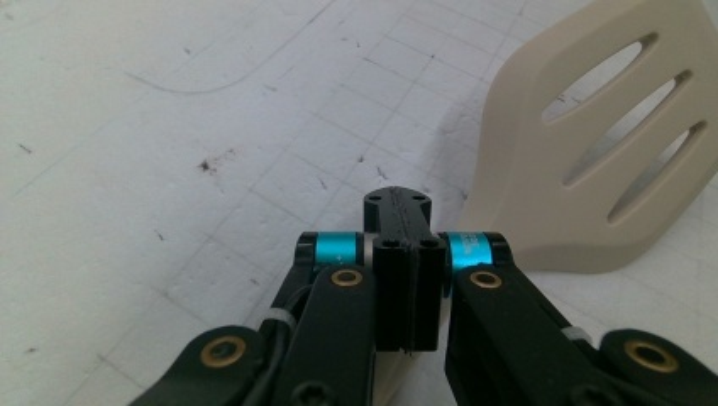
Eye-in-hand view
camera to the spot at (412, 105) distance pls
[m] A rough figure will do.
Roughly 0.15m

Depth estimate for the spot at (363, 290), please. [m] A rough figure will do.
Roughly 0.06m

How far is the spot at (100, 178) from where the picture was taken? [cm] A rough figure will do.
Roughly 12cm

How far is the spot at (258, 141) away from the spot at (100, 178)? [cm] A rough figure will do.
Roughly 5cm

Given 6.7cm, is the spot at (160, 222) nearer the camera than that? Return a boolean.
False

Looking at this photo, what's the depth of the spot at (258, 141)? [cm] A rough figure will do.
Roughly 13cm

